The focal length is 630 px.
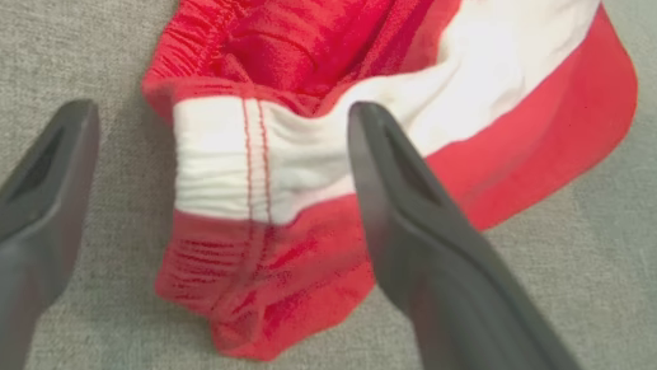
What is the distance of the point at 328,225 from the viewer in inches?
5.03

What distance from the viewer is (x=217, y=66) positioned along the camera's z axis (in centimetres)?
17.8

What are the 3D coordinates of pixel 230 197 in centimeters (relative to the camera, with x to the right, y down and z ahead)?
(-1.8, 0.2, 11.3)

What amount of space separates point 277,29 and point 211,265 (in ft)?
0.256

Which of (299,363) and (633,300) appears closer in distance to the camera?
(299,363)

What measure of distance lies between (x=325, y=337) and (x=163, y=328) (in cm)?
5.3

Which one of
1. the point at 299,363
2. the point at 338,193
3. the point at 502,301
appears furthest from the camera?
the point at 299,363

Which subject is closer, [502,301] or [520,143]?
[502,301]

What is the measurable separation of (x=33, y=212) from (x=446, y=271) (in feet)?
0.171

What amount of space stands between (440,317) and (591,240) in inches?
9.74

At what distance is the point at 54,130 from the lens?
90 mm

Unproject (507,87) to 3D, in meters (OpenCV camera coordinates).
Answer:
(0.049, -0.028, 0.183)

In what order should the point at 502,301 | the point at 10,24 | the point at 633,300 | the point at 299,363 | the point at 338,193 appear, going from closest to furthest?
the point at 502,301 < the point at 338,193 < the point at 10,24 < the point at 299,363 < the point at 633,300

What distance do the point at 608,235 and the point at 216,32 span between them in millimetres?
215

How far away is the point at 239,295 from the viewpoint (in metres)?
0.138

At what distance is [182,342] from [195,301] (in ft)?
0.100

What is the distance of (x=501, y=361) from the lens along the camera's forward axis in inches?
2.75

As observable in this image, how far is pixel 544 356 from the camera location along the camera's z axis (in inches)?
2.75

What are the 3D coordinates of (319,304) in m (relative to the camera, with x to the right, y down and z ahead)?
(-0.003, 0.031, 0.175)

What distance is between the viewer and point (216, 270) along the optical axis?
4.92 inches

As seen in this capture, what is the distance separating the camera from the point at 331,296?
17.6 cm

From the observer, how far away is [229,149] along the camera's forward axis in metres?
0.112

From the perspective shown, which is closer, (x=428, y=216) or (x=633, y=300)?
(x=428, y=216)
